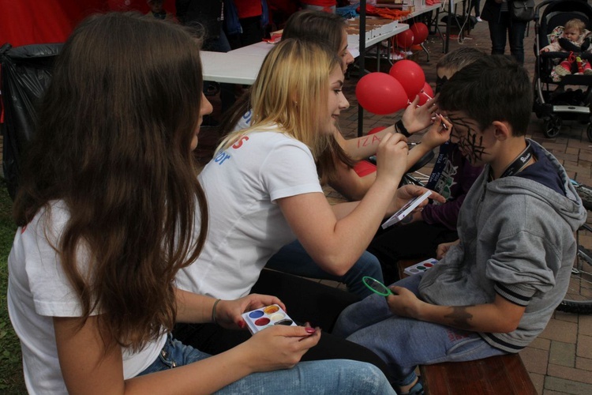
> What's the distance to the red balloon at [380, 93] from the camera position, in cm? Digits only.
378.8
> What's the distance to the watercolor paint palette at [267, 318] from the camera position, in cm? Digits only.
213.4
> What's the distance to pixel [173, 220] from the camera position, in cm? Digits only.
185.6
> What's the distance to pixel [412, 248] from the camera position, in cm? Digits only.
291.9
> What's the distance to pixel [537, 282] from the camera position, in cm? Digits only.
212.7
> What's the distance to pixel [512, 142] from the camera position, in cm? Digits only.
230.7
